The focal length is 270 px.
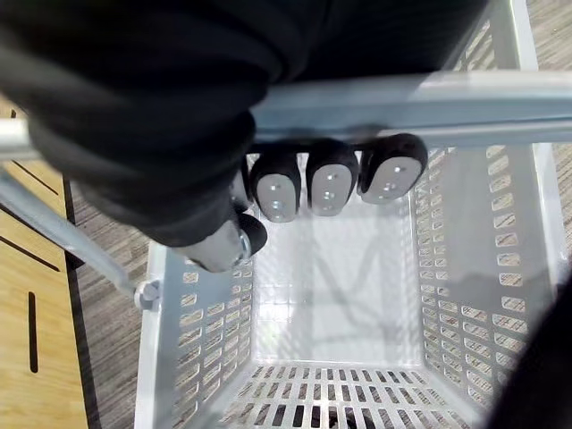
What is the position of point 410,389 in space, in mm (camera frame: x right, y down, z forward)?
(127, 159, 261)

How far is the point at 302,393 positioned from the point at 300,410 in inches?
0.74

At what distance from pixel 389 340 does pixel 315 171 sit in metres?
0.289

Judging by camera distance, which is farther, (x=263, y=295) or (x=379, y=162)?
(x=263, y=295)

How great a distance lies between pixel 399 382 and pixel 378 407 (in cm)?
5.2

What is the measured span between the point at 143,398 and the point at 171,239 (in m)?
0.137

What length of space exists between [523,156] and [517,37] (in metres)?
0.069

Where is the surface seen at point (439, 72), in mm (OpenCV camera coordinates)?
(41, -39, 68)

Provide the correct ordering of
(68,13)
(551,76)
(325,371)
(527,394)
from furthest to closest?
1. (325,371)
2. (527,394)
3. (551,76)
4. (68,13)

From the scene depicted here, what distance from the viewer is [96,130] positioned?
4.2 centimetres

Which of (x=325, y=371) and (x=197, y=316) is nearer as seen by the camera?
(x=197, y=316)

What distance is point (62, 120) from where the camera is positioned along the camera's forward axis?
41 mm

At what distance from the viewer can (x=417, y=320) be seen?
306 millimetres

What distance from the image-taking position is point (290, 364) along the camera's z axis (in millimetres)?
300

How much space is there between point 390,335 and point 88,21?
347 millimetres

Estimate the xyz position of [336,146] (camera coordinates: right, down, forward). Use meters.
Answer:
(0.018, -0.025, 0.085)

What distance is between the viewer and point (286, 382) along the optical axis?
266 millimetres

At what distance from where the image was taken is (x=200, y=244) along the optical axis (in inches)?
3.14

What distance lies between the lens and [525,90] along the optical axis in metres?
0.068

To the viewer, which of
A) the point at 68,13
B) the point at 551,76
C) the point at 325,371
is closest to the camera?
the point at 68,13

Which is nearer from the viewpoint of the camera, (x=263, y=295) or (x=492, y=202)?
(x=492, y=202)

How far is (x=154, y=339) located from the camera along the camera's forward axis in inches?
6.24

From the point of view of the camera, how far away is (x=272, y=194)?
0.315 ft
